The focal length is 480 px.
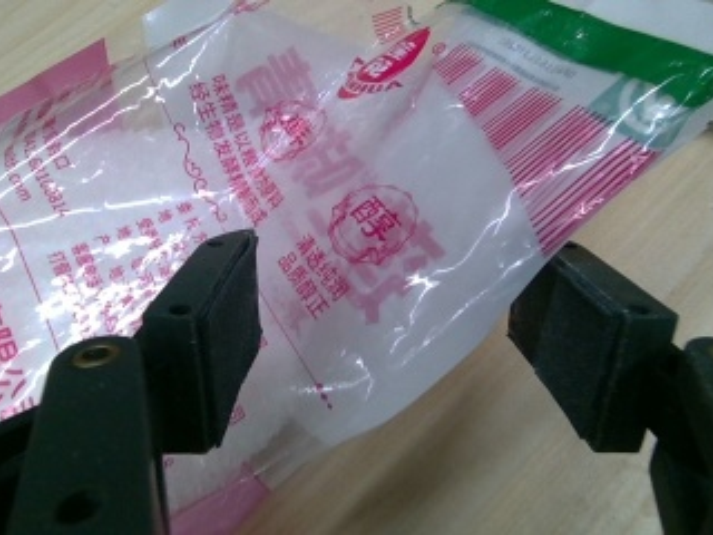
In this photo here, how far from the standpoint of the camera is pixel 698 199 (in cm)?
13.6

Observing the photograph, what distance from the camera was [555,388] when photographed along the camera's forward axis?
8.5 centimetres

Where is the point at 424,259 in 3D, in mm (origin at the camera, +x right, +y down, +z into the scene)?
(13, -2, 96)

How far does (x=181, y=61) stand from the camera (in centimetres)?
11.8

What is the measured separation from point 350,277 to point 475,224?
0.089ft

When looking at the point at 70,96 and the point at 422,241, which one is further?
the point at 70,96

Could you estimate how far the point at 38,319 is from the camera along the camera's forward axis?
0.103 meters

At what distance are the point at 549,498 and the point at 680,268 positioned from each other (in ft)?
0.230

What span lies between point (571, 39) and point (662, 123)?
0.033 m

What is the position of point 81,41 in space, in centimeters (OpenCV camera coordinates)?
(-11.1, -9.1, 19.2)

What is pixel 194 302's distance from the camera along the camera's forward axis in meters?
0.070

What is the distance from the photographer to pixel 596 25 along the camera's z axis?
0.351ft

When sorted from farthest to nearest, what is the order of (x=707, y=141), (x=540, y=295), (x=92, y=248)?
1. (x=707, y=141)
2. (x=92, y=248)
3. (x=540, y=295)

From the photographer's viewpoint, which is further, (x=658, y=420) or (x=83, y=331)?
(x=83, y=331)

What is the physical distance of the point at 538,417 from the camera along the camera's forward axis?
0.111 m

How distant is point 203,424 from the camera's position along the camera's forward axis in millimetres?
70

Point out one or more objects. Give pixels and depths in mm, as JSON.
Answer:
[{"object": "bag", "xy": [350, 224], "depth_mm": 104}]

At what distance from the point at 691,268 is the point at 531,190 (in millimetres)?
66
